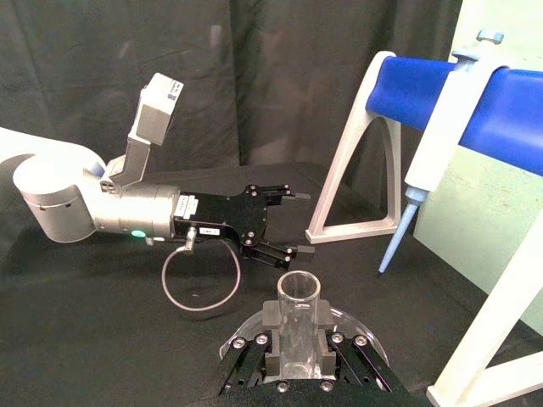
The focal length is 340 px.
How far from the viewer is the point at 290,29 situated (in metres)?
0.703

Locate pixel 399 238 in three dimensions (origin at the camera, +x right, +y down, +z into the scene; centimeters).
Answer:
(13.1, 3.5, 34.1)

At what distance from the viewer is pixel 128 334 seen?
0.351 meters

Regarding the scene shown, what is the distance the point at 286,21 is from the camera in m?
0.694

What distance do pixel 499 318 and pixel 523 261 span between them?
0.155 ft

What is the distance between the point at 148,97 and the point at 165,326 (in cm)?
24.4

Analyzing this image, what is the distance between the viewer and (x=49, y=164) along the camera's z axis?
324mm

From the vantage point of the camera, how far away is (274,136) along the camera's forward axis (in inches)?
31.91

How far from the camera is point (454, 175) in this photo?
810mm

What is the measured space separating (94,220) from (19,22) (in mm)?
490

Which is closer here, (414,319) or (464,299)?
(414,319)

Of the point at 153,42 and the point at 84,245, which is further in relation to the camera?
the point at 153,42

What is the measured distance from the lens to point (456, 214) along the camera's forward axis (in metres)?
0.821

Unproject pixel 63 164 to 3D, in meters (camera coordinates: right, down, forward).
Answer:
(-0.204, -0.039, 0.325)

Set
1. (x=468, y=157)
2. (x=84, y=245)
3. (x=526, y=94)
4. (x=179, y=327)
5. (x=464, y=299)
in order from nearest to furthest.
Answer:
1. (x=526, y=94)
2. (x=179, y=327)
3. (x=464, y=299)
4. (x=84, y=245)
5. (x=468, y=157)

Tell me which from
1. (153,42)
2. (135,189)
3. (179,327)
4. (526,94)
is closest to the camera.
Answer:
(526,94)

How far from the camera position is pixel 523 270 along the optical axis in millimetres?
233

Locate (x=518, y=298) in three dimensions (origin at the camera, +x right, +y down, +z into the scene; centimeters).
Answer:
(17.7, 6.7, 23.6)

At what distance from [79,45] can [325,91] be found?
511 millimetres

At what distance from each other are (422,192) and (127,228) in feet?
0.956

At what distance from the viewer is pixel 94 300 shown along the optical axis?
0.392 m

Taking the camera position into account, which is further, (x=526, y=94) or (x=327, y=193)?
(x=327, y=193)

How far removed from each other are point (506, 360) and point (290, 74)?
0.640m
